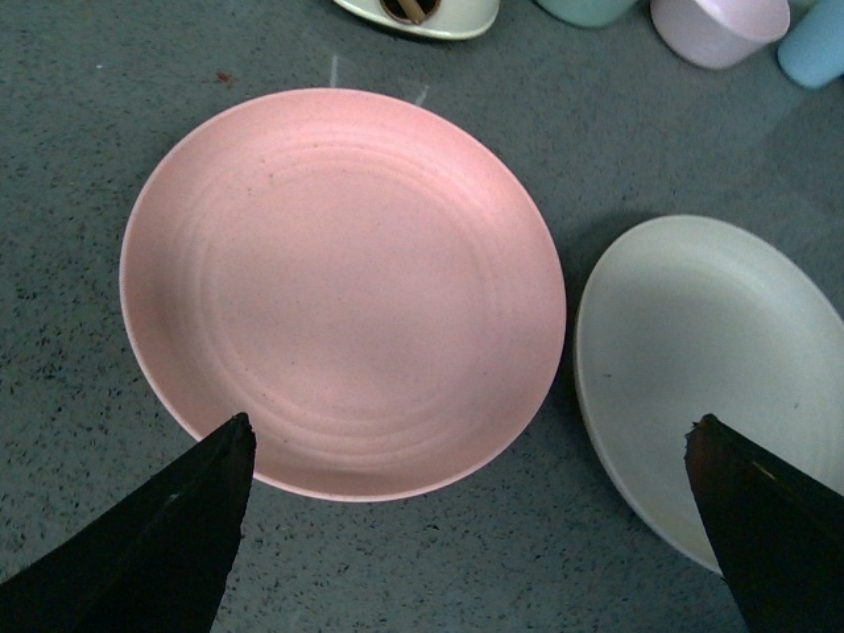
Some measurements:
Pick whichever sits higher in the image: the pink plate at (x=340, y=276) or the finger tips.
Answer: the pink plate at (x=340, y=276)
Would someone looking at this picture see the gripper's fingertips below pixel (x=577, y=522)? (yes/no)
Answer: no
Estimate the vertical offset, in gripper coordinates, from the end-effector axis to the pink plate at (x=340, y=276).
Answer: down 5.1 centimetres
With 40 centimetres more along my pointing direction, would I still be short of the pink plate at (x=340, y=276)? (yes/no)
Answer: no
